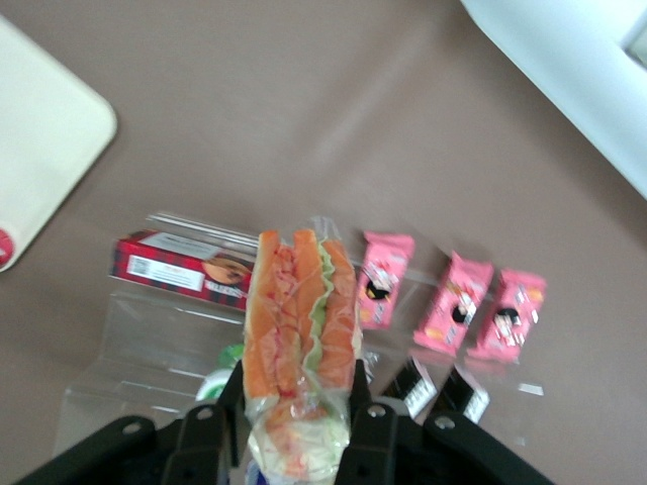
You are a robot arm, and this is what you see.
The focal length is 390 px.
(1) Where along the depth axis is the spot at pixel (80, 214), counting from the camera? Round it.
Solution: About 0.49 meters from the camera.
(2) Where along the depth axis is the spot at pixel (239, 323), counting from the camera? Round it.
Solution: About 0.51 meters from the camera.
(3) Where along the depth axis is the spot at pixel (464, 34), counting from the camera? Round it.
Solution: About 0.49 meters from the camera.
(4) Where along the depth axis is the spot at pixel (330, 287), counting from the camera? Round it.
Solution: About 0.17 meters from the camera.
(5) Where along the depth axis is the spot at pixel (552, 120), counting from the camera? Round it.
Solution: About 0.52 meters from the camera.
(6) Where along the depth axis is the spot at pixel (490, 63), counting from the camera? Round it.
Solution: About 0.50 meters from the camera.
